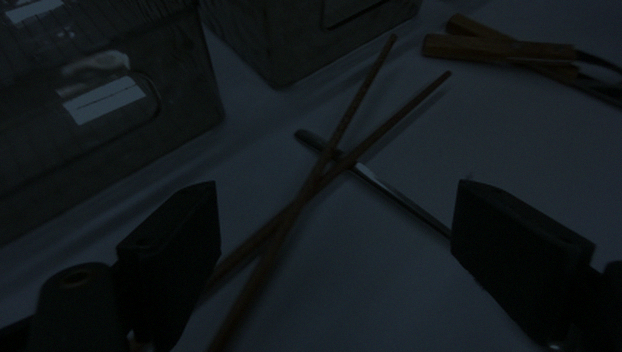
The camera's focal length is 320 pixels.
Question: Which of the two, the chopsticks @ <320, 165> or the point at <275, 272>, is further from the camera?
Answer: the chopsticks @ <320, 165>

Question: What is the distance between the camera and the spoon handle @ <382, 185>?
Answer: 18.1 cm

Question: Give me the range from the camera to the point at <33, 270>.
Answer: 15.2 cm

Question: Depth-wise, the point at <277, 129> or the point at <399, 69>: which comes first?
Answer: the point at <277, 129>

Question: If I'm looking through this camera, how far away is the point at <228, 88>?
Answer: 21.8 cm

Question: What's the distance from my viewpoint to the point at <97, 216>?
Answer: 16.7 cm

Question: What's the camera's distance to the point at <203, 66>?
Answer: 16.1 cm

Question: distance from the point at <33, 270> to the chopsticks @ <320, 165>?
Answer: 15.2 cm

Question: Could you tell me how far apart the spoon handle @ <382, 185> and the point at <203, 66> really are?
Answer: 11.5 cm

